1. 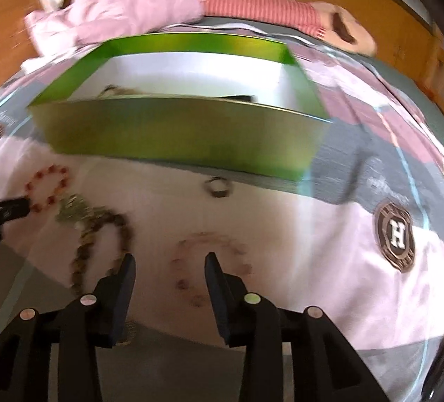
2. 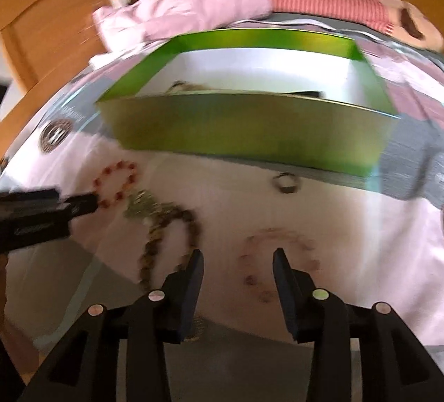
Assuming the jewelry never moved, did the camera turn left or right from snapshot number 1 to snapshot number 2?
left
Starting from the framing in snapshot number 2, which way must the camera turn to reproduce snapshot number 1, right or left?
right
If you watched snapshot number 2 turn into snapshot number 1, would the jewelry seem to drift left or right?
left
